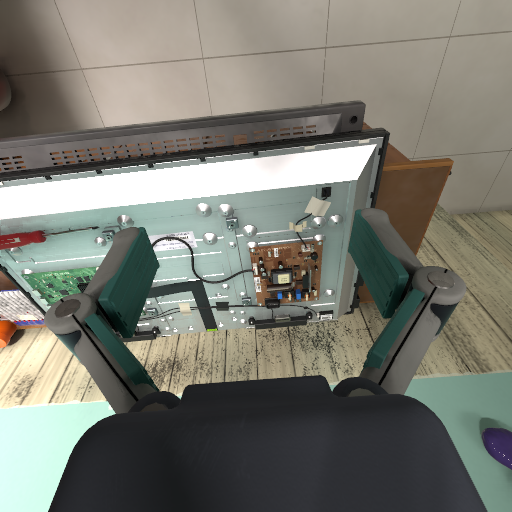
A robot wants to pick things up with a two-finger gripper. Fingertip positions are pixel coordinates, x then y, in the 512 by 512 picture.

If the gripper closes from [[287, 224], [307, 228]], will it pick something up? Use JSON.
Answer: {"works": true}

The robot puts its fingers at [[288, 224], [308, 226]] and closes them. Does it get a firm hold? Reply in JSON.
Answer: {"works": true}

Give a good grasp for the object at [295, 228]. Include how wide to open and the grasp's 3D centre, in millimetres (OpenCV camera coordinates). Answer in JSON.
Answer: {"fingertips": [[287, 224], [308, 226]], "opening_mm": 38, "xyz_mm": [74, -54, 488]}

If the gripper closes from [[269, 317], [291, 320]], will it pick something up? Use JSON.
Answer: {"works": false, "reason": "too_narrow"}

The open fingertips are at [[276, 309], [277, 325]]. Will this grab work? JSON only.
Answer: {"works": true}

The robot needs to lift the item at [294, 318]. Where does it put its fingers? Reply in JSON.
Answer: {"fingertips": [[276, 328], [281, 307]]}

